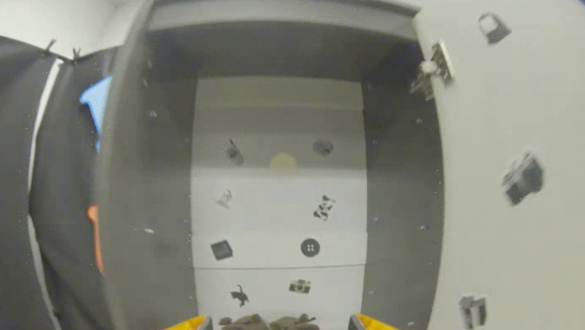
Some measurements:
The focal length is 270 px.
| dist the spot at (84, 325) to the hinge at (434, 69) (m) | 1.14 |
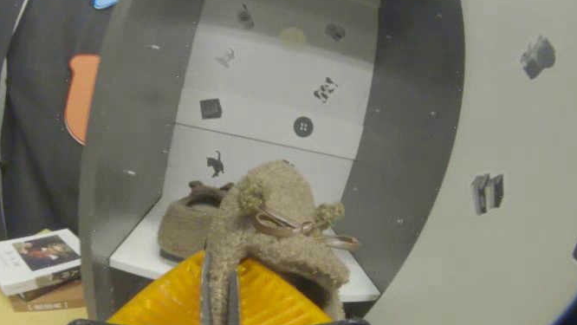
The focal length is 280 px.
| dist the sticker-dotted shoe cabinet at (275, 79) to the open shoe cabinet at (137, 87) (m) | 0.30 |
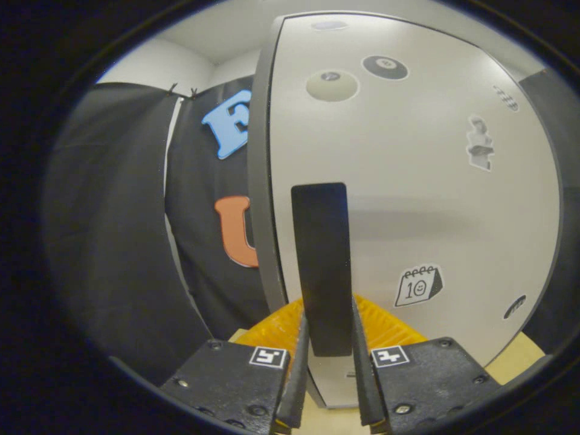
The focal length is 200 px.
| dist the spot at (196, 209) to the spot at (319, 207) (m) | 0.89 |
